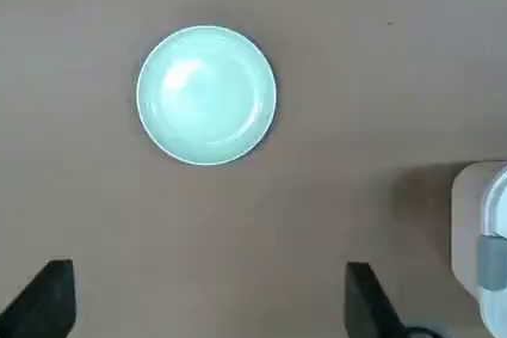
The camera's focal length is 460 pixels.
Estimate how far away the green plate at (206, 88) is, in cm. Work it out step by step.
True size: about 20.1 cm
Edges: (136, 95), (276, 95)
Size in the image = 276 - 136 = 140 px
Distance from the camera = focal length * true size / size in the image = 460 * 20.1 / 140 = 66.0 cm
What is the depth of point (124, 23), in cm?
68.2
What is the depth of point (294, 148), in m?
0.697
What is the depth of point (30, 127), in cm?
68.8
